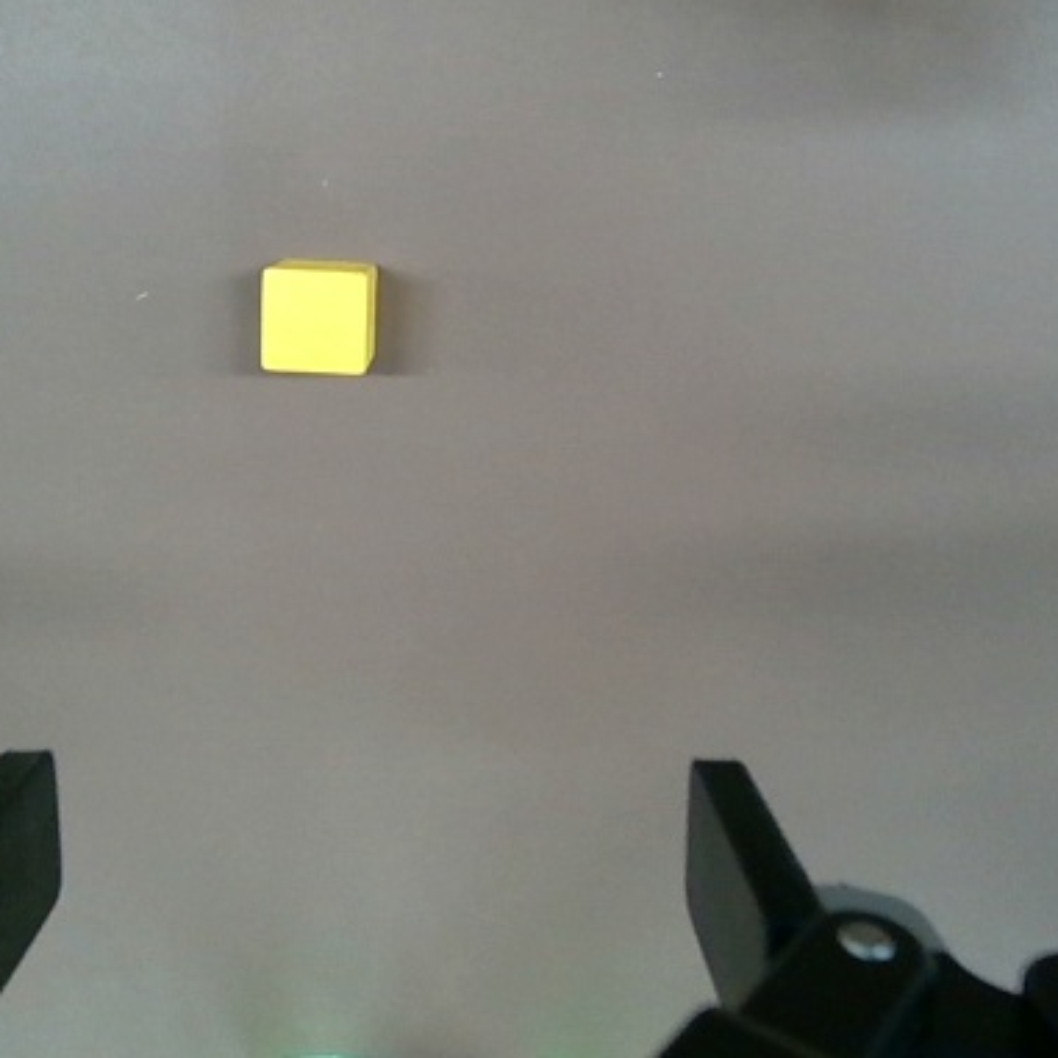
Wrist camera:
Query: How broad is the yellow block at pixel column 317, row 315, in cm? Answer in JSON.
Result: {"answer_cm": 5.7}
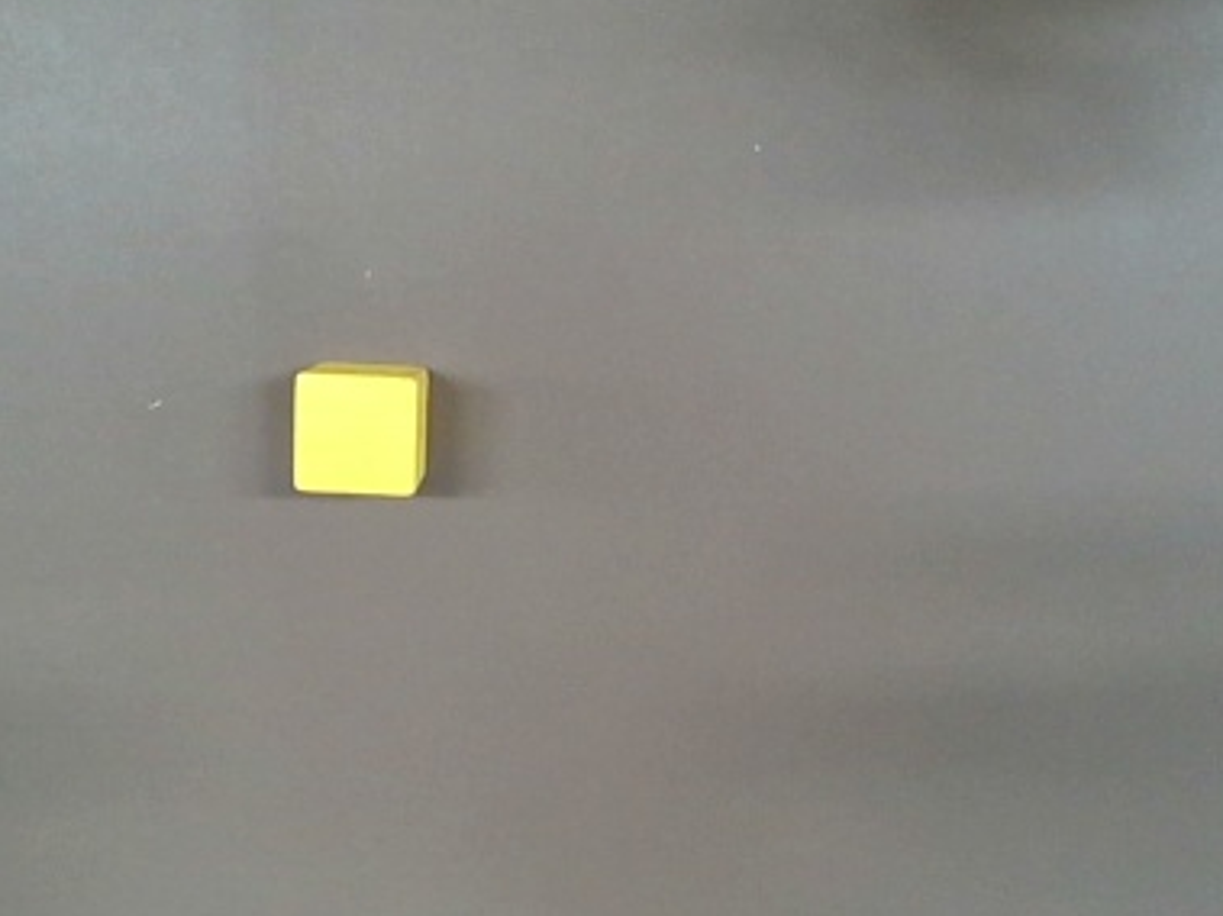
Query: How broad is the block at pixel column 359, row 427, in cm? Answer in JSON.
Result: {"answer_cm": 5.7}
